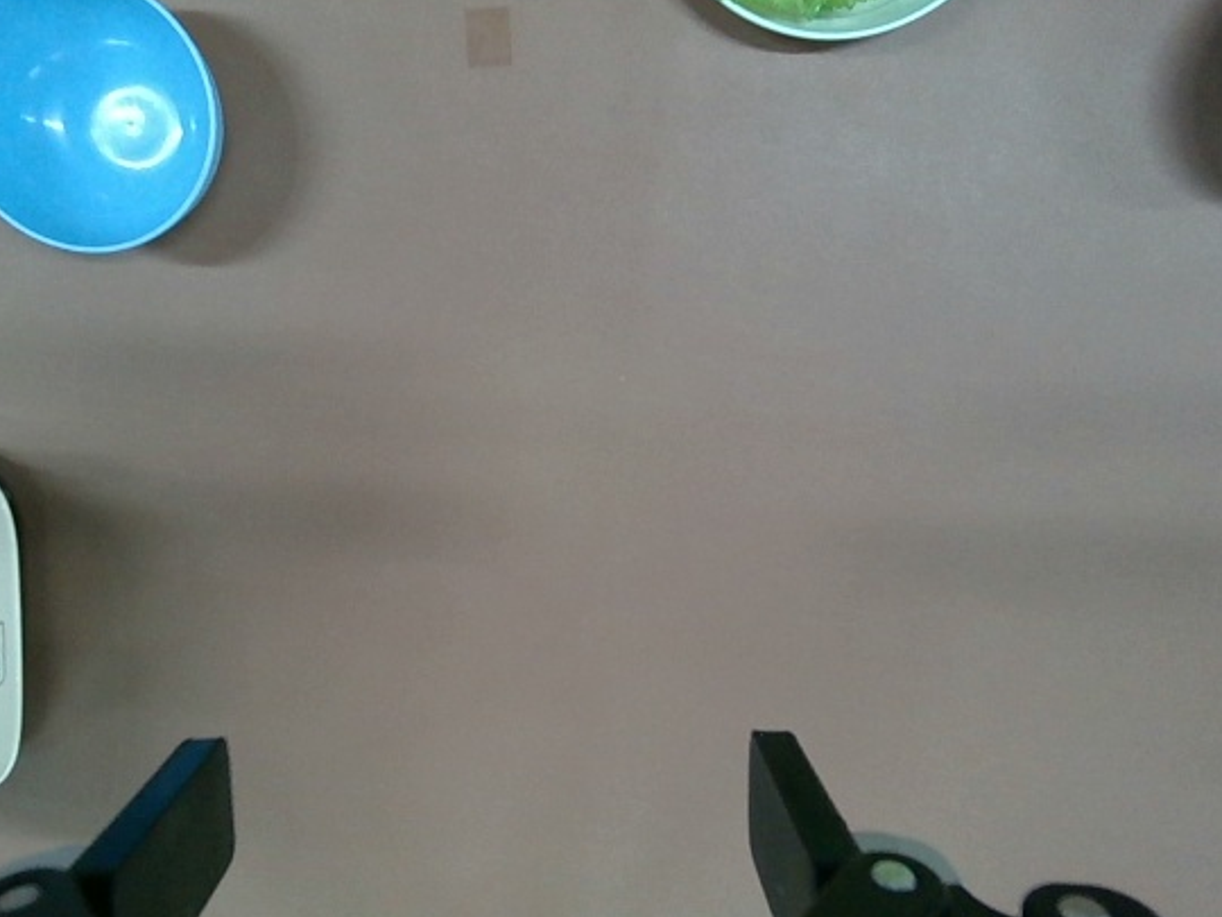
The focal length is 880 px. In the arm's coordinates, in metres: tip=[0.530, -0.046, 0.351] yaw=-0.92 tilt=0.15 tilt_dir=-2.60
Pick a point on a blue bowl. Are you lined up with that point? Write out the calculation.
Blue bowl: pixel (82, 105)
Going straight down, the gripper lands at: (541, 382)
Offset right in the image ≈ -0.242 m
Offset up in the image ≈ 0.159 m
Image right, in the arm's axes = (cos(yaw), sin(yaw)) = (cos(-0.92), sin(-0.92)) = (0.606, -0.796)
Image up, in the arm's axes = (-sin(yaw), cos(yaw)) = (0.796, 0.606)
Move = offset right × image right + offset up × image up = -0.242 × (0.606, -0.796) + 0.159 × (0.796, 0.606) = (-0.020, 0.289) m
New position = tip + move = (0.530, -0.046) + (-0.020, 0.289) = (0.510, 0.243) m
Distance to move = √((-0.020)² + 0.289²) = 0.290 m
Lined up (within 0.02 m)? 0.290 ≥ 0.02, so no
